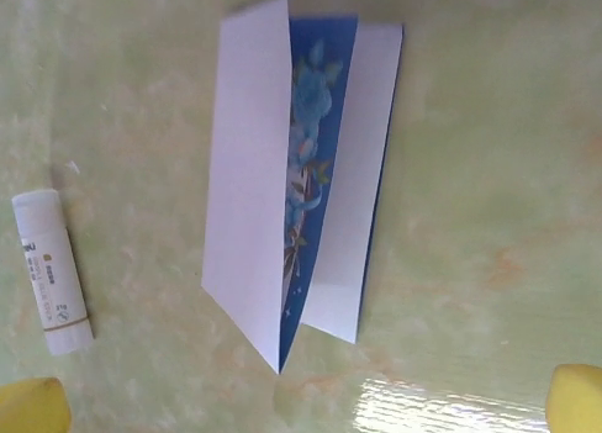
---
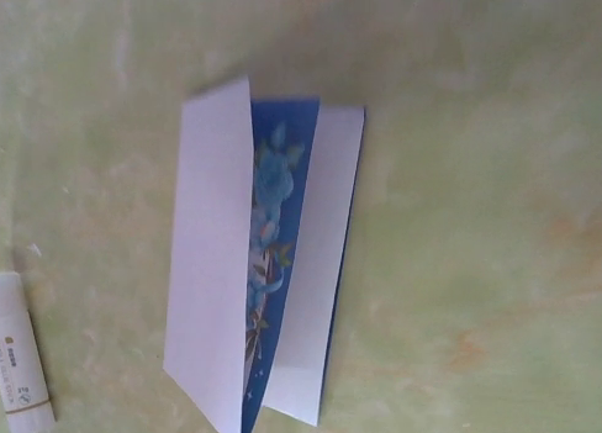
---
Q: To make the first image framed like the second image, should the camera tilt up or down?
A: up
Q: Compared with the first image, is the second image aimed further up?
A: yes
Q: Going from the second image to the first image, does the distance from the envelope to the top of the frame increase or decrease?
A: decrease
